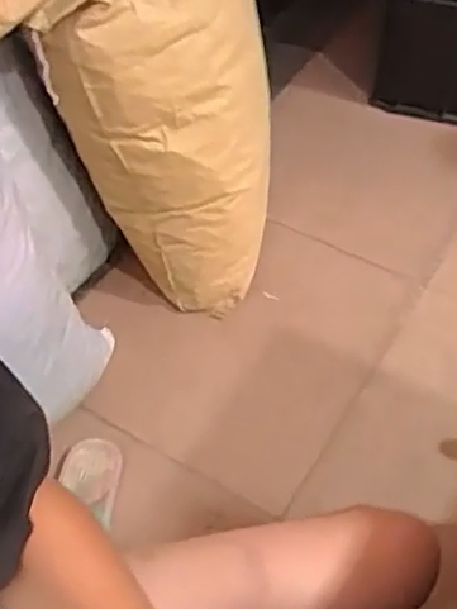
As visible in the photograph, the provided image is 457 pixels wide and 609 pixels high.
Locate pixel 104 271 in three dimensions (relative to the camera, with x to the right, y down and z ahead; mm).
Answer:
(-219, -58, 1387)

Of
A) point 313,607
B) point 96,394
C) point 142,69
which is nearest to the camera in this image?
point 313,607

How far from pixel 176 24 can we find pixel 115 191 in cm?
28.0

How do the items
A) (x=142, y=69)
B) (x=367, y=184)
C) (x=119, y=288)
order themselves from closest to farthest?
(x=142, y=69) < (x=119, y=288) < (x=367, y=184)

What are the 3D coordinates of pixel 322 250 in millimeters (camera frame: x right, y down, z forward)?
(177, -102, 1449)

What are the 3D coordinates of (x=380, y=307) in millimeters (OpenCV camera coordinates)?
(270, 5, 1361)

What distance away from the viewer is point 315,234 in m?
1.470

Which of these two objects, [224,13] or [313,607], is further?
[224,13]

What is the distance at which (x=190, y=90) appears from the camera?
111.9cm

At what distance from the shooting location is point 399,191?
5.133ft

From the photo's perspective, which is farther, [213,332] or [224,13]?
[213,332]

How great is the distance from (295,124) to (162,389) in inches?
27.62

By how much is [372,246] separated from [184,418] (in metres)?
0.505

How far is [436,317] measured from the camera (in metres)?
1.335

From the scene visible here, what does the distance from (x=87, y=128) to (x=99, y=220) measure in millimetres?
235

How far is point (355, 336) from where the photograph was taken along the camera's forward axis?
1318mm

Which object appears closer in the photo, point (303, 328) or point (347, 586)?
point (347, 586)

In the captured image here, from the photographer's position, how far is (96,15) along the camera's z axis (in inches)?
39.19

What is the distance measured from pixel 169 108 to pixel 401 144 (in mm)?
711

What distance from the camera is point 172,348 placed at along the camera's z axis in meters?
1.327

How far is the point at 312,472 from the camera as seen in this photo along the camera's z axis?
117.1cm

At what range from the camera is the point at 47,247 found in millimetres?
1283

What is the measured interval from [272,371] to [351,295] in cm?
21.4
